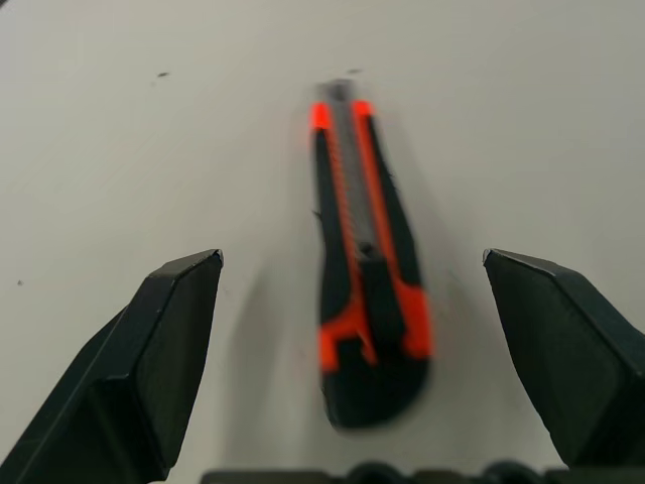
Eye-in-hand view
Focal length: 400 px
Next, the distance between pixel (348, 372) and pixel (318, 211). Use metres. Answer: approximately 0.062 m
depth of pixel (318, 211)
Use metres. Answer: approximately 0.154 m
Given pixel (154, 81) and pixel (348, 372), return the one farther from the camera. Answer: pixel (154, 81)
Please report the distance between the lens and pixel (503, 254). Use metres. Answer: approximately 0.096 m
Camera-to-pixel (73, 372) range, in metres? Answer: approximately 0.060 m
Measure pixel (154, 81) to pixel (503, 254), straight line. Use metres. Answer: approximately 0.194 m
